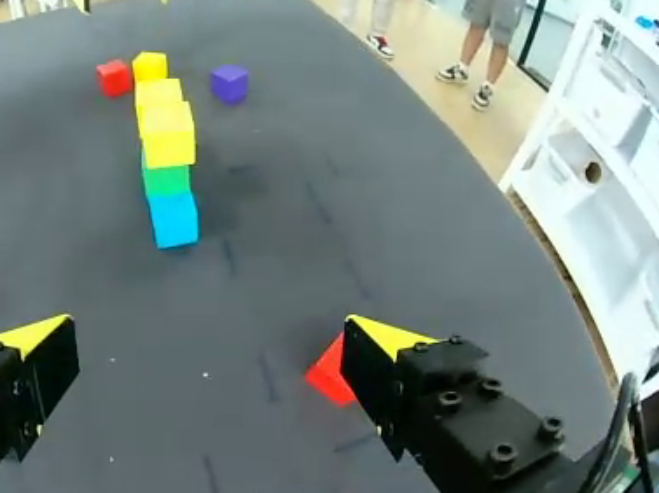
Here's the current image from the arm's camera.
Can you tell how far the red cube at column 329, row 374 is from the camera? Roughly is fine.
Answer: Its depth is about 20cm.
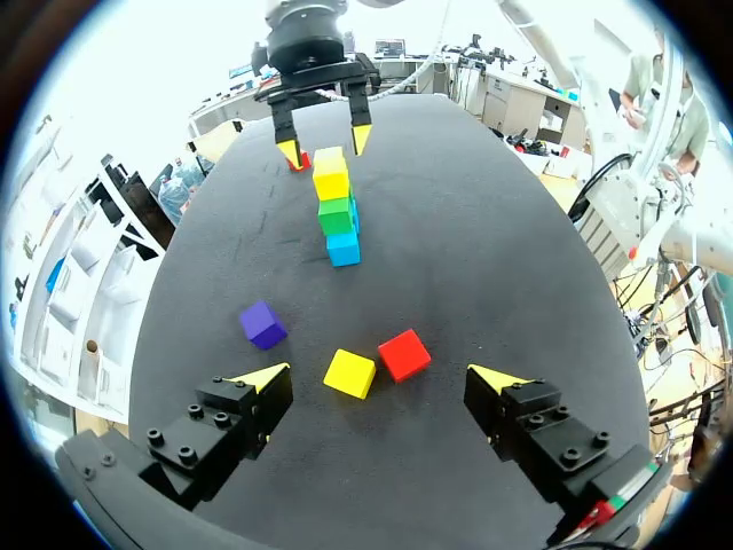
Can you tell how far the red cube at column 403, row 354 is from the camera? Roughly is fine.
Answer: Its depth is about 18cm.
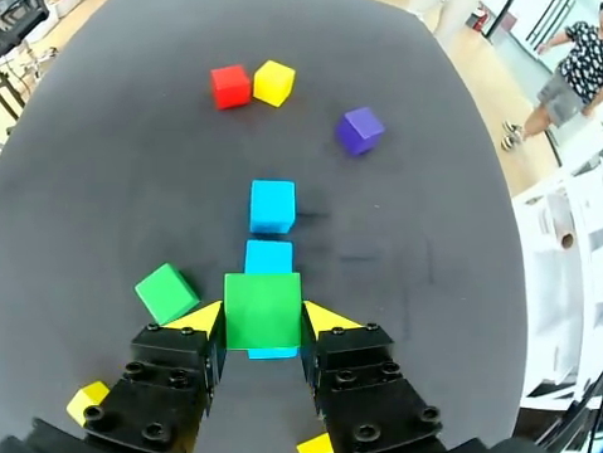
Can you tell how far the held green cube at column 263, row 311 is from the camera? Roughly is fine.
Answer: Its depth is about 10cm.
